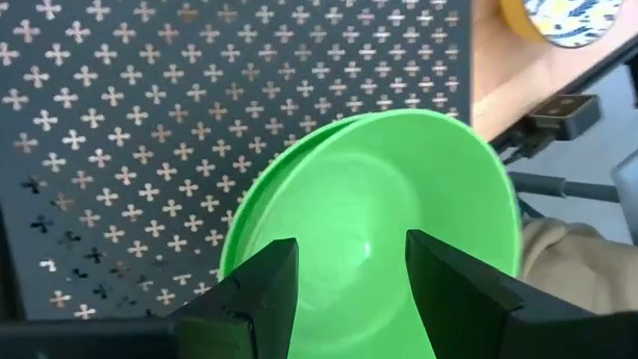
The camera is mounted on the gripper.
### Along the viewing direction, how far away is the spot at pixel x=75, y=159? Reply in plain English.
The depth at the spot at pixel x=75, y=159 is 5.3 in.

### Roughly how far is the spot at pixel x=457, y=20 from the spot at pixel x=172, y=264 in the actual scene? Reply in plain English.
The distance from the spot at pixel x=457, y=20 to the spot at pixel x=172, y=264 is 7.4 in.

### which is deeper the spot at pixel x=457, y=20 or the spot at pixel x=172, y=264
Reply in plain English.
In terms of distance to the camera, between the spot at pixel x=457, y=20 and the spot at pixel x=172, y=264 the larger belongs to the spot at pixel x=457, y=20.

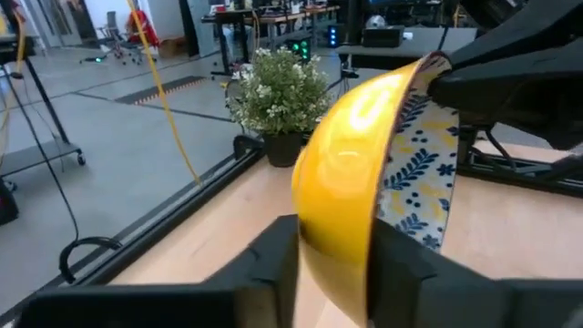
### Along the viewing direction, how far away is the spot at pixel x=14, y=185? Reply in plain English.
The depth at the spot at pixel x=14, y=185 is 85.6 in.

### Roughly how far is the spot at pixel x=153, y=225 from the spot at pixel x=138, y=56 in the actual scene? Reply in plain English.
The distance from the spot at pixel x=153, y=225 to the spot at pixel x=138, y=56 is 244.0 in.

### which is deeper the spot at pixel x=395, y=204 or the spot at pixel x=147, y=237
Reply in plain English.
In terms of distance to the camera, between the spot at pixel x=395, y=204 and the spot at pixel x=147, y=237 the larger belongs to the spot at pixel x=147, y=237.

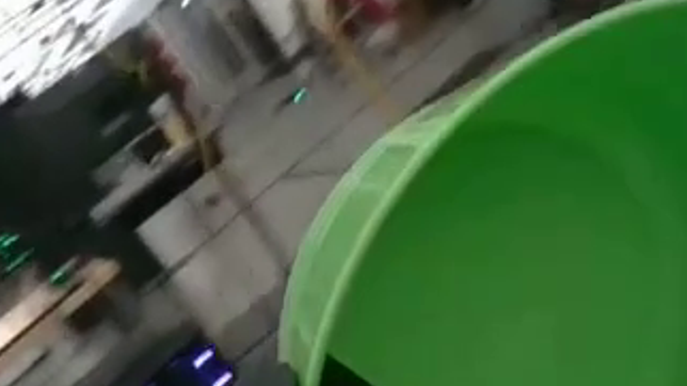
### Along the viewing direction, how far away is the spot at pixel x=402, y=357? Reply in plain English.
The depth at the spot at pixel x=402, y=357 is 5.7 in.

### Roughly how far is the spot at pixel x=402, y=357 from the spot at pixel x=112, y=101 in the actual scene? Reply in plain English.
The distance from the spot at pixel x=402, y=357 to the spot at pixel x=112, y=101 is 106.3 in.

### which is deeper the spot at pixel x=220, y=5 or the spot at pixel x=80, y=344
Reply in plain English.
In terms of distance to the camera, between the spot at pixel x=220, y=5 and the spot at pixel x=80, y=344 the larger belongs to the spot at pixel x=220, y=5.

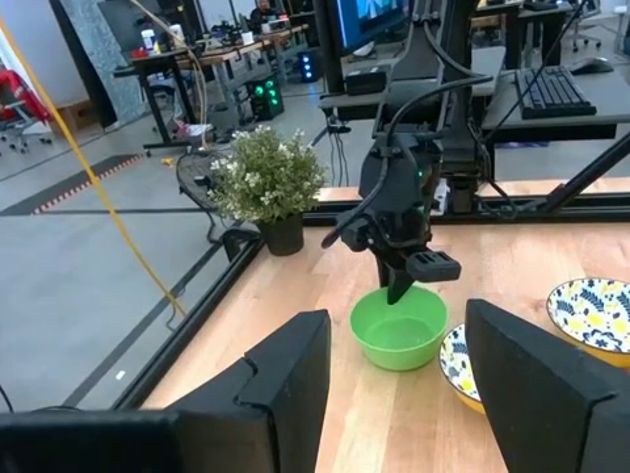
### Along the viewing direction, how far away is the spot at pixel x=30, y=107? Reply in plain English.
The depth at the spot at pixel x=30, y=107 is 213.6 in.

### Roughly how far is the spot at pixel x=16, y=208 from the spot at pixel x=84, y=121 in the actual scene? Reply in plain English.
The distance from the spot at pixel x=16, y=208 to the spot at pixel x=84, y=121 is 76.5 in.

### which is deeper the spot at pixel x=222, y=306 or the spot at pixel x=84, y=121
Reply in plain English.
In terms of distance to the camera, between the spot at pixel x=222, y=306 and the spot at pixel x=84, y=121 the larger belongs to the spot at pixel x=84, y=121.

